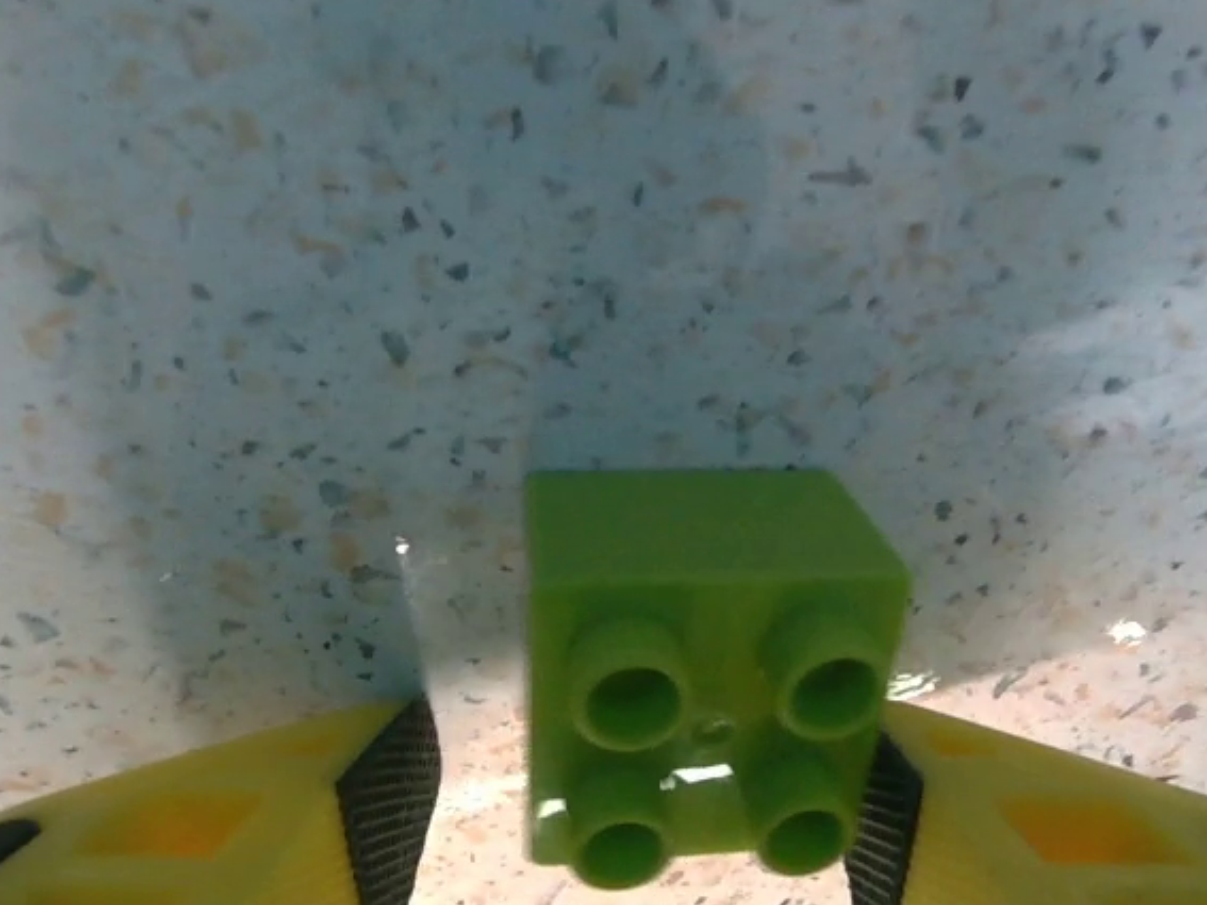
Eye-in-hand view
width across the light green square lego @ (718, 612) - 3.0 cm
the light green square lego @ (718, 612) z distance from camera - 6.8 cm
